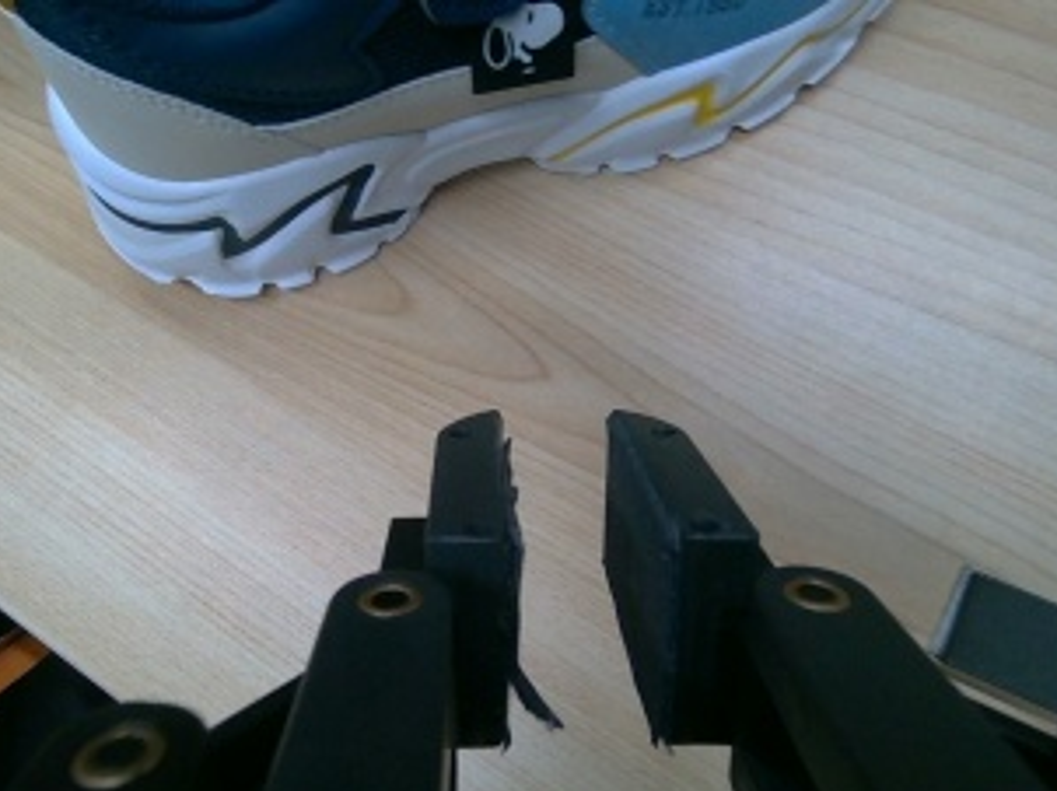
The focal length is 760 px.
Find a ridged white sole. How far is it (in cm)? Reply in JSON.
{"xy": [239, 236], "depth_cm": 17.9}
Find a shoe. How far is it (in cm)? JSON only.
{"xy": [267, 120], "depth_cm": 14.6}
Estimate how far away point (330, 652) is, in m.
0.06
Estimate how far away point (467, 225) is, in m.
0.20
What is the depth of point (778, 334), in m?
0.18
